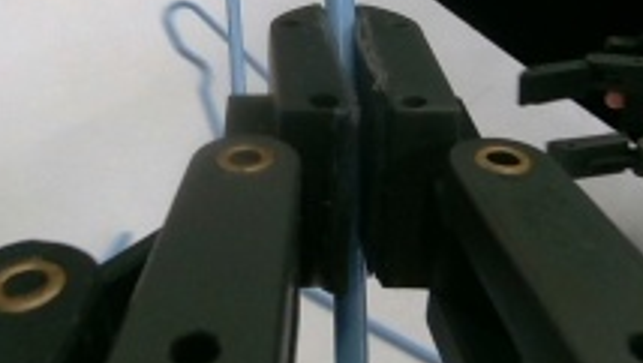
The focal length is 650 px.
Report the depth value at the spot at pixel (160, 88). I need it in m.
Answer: 0.393 m.
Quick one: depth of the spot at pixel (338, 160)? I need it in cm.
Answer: 9.0 cm.
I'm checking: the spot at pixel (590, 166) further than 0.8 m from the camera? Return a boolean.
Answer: False
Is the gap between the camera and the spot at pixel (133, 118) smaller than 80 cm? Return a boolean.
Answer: True
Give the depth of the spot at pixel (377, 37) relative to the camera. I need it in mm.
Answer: 108 mm.
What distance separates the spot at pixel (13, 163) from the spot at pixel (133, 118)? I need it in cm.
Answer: 7.2 cm.
